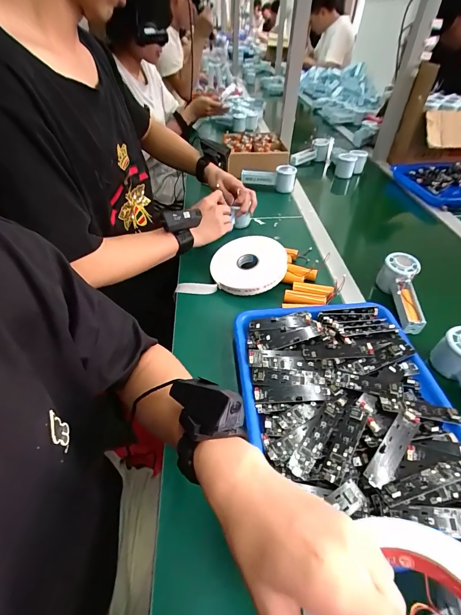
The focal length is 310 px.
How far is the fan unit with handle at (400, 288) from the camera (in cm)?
55.2
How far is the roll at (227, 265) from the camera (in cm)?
60.0
